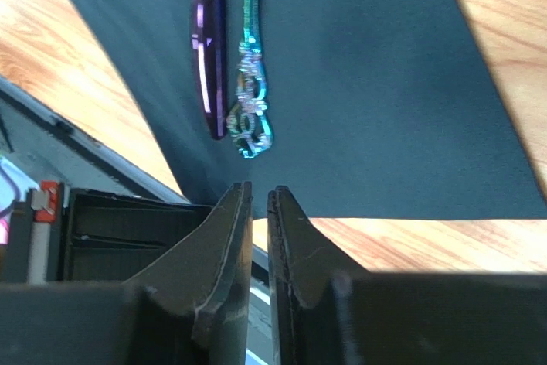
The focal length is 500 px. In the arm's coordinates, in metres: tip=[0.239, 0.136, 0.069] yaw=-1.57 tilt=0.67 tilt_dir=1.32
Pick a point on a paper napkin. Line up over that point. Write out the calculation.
Paper napkin: pixel (328, 68)
Spot straight below the gripper: (355, 96)
Offset right in the image ≈ -0.013 m
Offset up in the image ≈ 0.008 m
Image right, in the arm's axes = (cos(yaw), sin(yaw)) = (cos(-1.57), sin(-1.57)) = (0.001, -1.000)
Image up, in the arm's axes = (-sin(yaw), cos(yaw)) = (1.000, 0.001)
Move = offset right × image right + offset up × image up = -0.013 × (0.001, -1.000) + 0.008 × (1.000, 0.001) = (0.008, 0.013) m
New position = tip + move = (0.239, 0.136) + (0.008, 0.013) = (0.247, 0.149) m
Length of the move = √(0.008² + 0.013²) = 0.015 m
Lined up already (within 0.02 m)? 0.015 < 0.02, so yes
